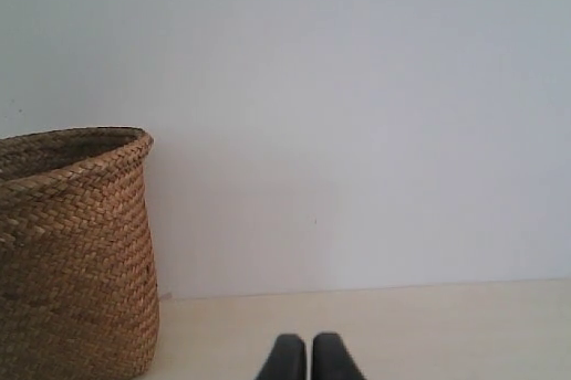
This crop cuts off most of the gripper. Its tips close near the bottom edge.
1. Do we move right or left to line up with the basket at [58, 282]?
Left.
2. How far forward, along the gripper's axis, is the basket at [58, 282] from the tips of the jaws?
337 millimetres.
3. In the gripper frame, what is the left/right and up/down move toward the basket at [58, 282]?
Left by 222 millimetres; down by 146 millimetres.
